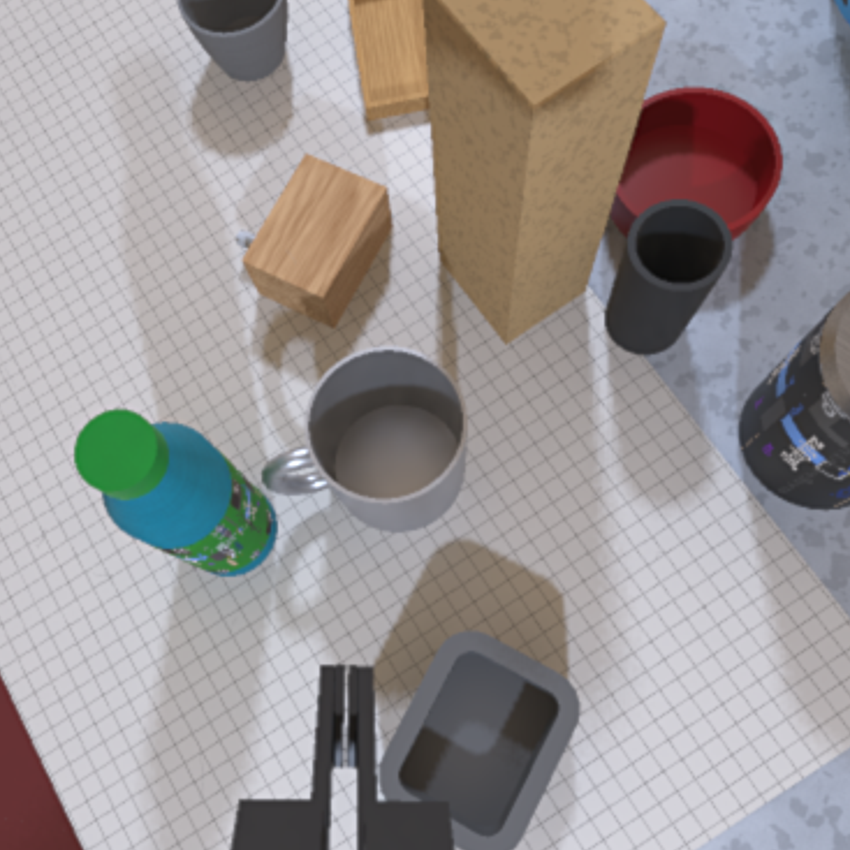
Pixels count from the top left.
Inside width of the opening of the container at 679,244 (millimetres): 38
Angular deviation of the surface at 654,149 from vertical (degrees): 90
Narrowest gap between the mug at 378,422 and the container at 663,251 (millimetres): 93
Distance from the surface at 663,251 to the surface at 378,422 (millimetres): 163
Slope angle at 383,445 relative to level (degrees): 0
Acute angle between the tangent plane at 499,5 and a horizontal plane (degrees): 0
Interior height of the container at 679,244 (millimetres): 75
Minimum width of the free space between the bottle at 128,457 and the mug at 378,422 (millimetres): 5
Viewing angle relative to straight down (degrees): 17
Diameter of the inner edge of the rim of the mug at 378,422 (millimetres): 67
